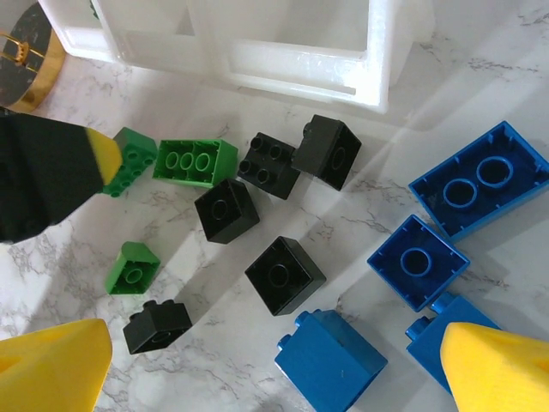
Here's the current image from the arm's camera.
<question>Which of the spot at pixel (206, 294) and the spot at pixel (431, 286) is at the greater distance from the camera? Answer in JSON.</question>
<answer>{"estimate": "spot at pixel (206, 294)"}</answer>
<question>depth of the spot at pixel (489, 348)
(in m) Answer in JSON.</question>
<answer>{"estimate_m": 0.075}</answer>
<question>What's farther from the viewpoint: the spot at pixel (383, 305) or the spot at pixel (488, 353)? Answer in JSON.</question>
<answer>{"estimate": "spot at pixel (383, 305)"}</answer>
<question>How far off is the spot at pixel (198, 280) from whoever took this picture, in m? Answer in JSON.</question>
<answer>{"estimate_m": 0.245}</answer>
